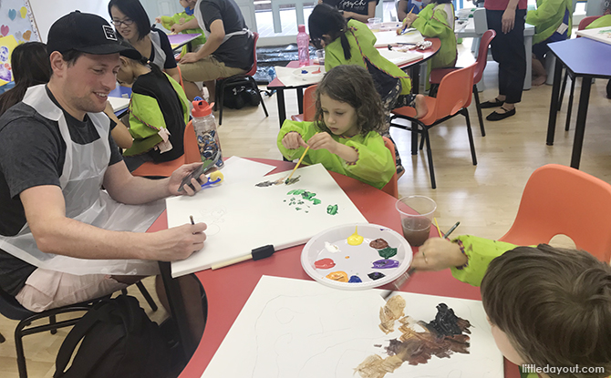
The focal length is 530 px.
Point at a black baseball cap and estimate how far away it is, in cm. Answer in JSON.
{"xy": [86, 36], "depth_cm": 124.5}
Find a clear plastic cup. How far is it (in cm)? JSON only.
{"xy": [416, 218], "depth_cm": 110.1}
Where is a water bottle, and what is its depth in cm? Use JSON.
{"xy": [206, 134], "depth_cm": 158.0}
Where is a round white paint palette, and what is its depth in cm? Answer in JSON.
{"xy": [355, 256], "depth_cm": 109.8}
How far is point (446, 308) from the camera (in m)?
0.936
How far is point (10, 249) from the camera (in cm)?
132.5
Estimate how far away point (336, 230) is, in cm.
114.8
